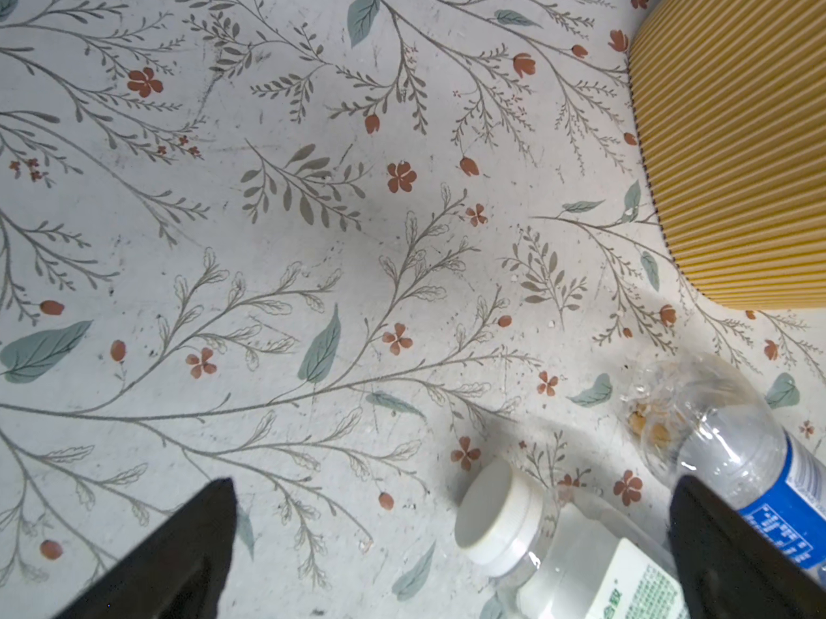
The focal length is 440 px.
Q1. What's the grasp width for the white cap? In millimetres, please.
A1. 37mm

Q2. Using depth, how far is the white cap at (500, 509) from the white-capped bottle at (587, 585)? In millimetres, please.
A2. 45mm

